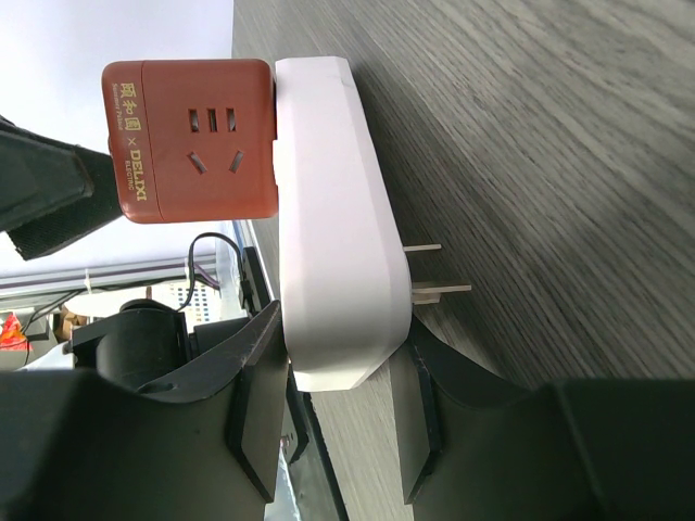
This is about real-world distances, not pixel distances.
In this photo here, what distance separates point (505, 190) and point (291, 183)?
5.9cm

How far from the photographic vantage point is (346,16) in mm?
185

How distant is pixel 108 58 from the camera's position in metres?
0.434

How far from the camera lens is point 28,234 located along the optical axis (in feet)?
0.682

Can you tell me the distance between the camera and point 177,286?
73.8 cm

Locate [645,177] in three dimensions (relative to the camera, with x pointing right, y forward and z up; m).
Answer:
(0.056, 0.080, 0.016)

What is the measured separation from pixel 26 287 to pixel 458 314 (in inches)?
28.62

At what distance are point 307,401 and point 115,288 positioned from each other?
512mm

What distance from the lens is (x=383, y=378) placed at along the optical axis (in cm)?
19.6

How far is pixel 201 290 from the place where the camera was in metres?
0.751

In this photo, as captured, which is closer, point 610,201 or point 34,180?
point 610,201

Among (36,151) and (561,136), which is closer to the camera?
(561,136)

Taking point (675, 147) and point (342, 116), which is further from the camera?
point (342, 116)

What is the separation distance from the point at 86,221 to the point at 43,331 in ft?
2.088

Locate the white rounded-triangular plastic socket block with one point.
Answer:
(331, 206)

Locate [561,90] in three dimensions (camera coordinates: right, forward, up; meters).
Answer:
(0.047, 0.094, 0.038)

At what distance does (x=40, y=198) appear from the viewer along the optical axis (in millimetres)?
194

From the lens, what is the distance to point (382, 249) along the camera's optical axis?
4.22 inches
